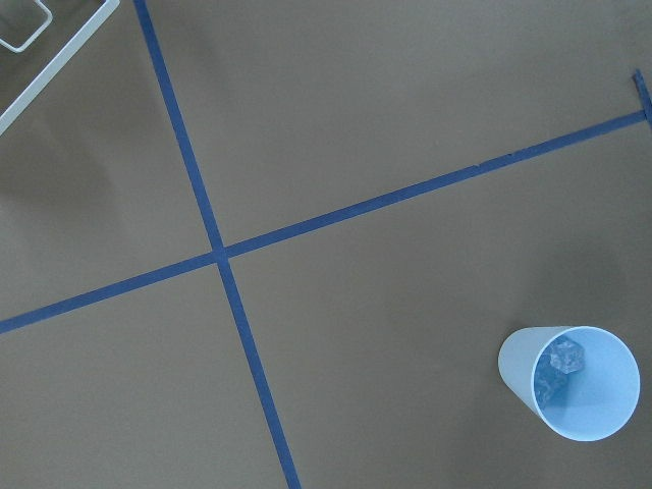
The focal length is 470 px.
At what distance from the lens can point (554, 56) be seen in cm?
42.4

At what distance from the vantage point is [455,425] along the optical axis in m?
0.400

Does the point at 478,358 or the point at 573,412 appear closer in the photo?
the point at 573,412

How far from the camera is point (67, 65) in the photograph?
405mm

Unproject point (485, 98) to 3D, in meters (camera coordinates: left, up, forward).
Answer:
(-0.140, 0.132, 0.418)

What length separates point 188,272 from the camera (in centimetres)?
39.9

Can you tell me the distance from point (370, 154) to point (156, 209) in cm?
18.9

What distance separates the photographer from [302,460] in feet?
1.291

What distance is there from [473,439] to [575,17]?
385 mm

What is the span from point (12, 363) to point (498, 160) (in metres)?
0.444

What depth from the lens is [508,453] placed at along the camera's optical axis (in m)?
0.401

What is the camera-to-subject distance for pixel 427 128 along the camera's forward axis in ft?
1.360

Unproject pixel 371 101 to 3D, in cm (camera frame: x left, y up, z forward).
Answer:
(-3.9, 12.8, 41.4)

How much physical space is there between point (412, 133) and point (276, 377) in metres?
0.239

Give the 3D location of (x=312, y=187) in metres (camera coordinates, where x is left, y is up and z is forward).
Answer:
(0.012, 0.051, 0.407)

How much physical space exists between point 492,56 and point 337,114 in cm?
14.9

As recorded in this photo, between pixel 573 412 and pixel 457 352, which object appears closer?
pixel 573 412

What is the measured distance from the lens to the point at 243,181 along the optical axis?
1.330 ft

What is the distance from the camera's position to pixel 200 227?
401mm

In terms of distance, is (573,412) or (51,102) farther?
(51,102)

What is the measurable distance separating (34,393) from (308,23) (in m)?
0.389
